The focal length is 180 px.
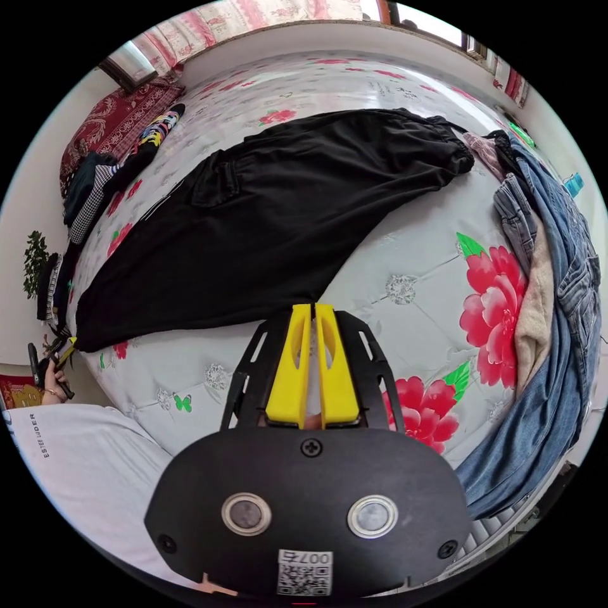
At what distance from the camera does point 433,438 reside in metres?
0.12

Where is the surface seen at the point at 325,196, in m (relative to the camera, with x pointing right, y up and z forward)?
(0.021, 0.118, 0.162)

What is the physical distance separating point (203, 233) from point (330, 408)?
21.7cm

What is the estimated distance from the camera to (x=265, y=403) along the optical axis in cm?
6.3

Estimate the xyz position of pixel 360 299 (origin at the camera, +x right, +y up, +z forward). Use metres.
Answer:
(0.048, 0.010, 0.154)

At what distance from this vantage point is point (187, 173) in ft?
0.72

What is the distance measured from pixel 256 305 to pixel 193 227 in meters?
0.14

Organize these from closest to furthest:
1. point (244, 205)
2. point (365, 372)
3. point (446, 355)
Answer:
point (365, 372) → point (446, 355) → point (244, 205)

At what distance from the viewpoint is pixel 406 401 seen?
13.6 cm

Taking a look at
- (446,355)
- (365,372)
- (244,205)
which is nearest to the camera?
(365,372)

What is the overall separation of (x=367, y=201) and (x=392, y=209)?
30mm

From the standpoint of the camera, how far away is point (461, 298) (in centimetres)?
13.9

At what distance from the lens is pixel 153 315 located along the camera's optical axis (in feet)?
0.60

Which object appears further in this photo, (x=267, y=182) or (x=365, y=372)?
(x=267, y=182)

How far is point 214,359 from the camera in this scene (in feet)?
0.55

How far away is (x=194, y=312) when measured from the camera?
172mm

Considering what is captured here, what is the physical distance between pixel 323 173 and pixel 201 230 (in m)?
0.16

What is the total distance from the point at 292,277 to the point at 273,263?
2.1 centimetres

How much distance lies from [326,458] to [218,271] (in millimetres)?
183

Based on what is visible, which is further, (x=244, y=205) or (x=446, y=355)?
(x=244, y=205)

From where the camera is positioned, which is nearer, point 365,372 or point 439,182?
point 365,372

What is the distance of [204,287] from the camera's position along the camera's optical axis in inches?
6.77

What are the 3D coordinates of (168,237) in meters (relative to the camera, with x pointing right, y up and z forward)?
(-0.187, 0.099, 0.187)
